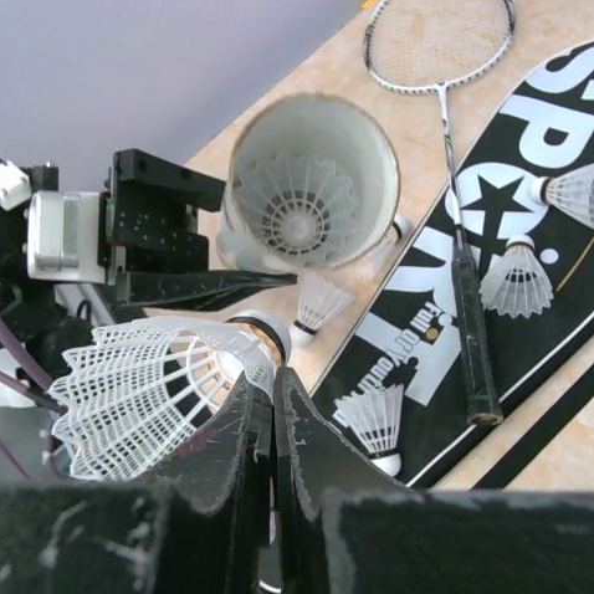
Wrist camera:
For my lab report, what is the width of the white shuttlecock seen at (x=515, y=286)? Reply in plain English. It's about 64mm across.
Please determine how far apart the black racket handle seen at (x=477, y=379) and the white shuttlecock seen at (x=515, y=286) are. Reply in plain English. Approximately 96mm.
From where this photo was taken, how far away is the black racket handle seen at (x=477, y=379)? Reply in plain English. I'd estimate 474mm.
